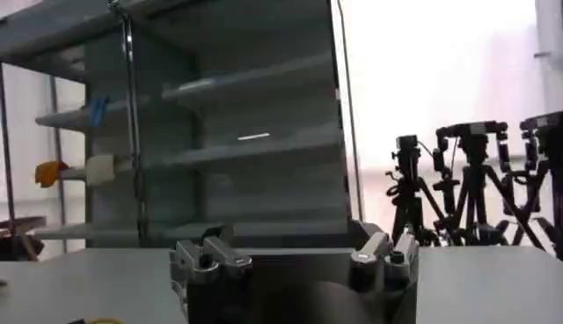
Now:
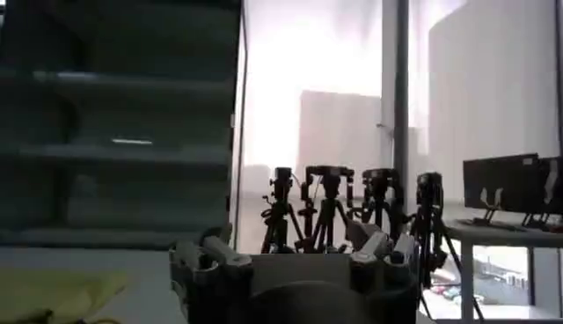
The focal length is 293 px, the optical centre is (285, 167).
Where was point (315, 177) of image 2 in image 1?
[450, 140]
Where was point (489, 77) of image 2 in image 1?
out of view
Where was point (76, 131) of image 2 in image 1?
[202, 136]
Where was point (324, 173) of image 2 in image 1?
[461, 134]
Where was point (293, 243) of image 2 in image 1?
[432, 223]
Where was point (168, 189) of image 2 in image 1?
[286, 178]
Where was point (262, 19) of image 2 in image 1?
out of view
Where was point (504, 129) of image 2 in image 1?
out of view
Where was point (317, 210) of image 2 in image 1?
[458, 181]
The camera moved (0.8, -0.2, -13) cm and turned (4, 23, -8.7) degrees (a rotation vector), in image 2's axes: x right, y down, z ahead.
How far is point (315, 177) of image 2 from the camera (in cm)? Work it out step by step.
Same point in image 1: (450, 140)
Lens distortion: small
Without the rotation = (450, 140) rotated by (-4, -23, 8.7) degrees = (318, 177)
Shift in x = 318 - 315 = 3 px, too small to triangulate
Depth by eye ~ 153.7 cm
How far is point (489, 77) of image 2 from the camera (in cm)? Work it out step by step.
Same point in image 1: out of view, so can't triangulate
Depth by eye ~ 208.1 cm
